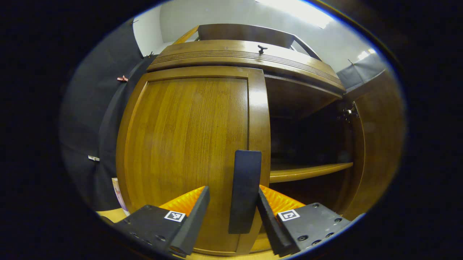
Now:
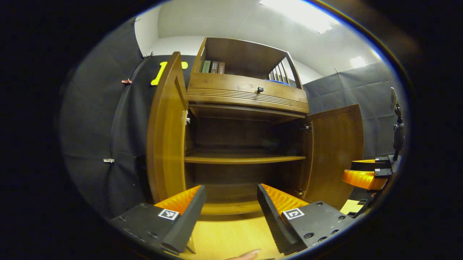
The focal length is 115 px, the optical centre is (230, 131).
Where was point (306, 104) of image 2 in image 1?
[339, 80]
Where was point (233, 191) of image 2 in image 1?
hidden
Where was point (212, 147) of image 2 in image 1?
hidden
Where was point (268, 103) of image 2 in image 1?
[279, 65]
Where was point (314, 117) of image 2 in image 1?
[356, 93]
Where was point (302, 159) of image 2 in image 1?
[347, 168]
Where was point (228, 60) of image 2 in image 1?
hidden
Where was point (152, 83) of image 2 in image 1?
hidden
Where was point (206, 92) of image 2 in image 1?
[177, 57]
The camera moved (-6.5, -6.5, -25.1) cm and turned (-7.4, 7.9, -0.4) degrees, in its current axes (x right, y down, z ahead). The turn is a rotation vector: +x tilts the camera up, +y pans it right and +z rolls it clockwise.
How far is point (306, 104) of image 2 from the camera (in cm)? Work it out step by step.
In image 1: (339, 80)
Lens distortion: too large to triangulate
Estimated depth ≈ 48.2 cm
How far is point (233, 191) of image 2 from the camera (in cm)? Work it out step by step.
In image 1: hidden, so can't triangulate
Estimated depth ≈ 70.4 cm
